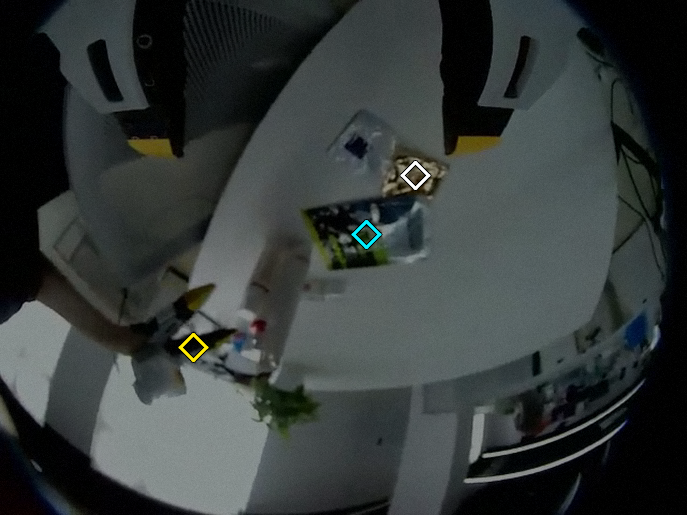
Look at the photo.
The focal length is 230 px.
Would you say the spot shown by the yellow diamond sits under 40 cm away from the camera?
yes
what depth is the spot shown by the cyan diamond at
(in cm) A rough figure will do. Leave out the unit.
30
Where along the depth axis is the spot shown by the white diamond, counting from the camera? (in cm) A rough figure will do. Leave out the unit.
22
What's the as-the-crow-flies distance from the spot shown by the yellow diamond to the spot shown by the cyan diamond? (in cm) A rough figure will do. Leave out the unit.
31
